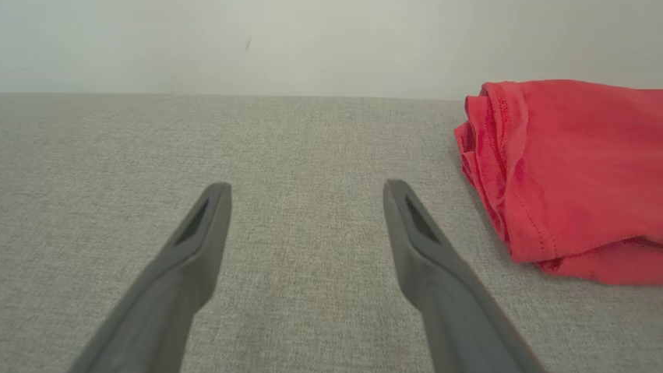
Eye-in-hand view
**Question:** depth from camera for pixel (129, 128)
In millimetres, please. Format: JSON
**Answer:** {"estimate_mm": 282}

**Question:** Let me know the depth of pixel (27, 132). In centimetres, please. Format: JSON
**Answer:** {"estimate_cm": 26.9}

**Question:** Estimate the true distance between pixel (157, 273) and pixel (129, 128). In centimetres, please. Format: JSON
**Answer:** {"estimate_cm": 24.4}

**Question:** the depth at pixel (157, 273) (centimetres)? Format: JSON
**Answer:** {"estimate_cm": 7.7}

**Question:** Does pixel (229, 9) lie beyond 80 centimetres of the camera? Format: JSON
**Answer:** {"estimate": false}

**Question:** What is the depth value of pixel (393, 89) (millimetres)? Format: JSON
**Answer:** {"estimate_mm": 505}

